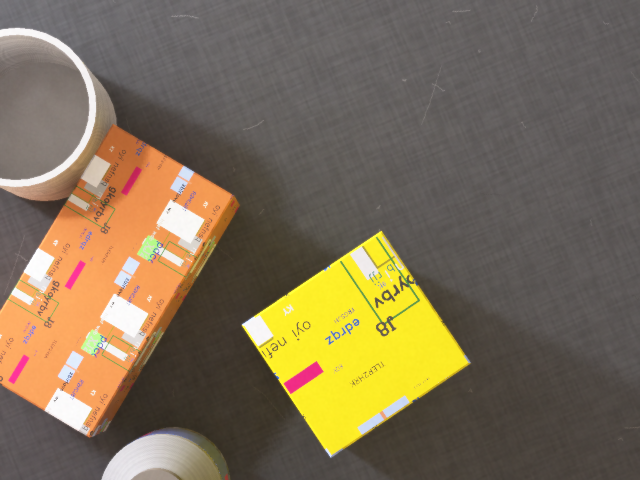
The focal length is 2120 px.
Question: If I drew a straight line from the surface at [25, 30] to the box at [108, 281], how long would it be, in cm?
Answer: 12.2cm.

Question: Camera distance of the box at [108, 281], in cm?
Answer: 98.6cm.

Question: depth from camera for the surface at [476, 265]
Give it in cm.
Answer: 106.2cm.

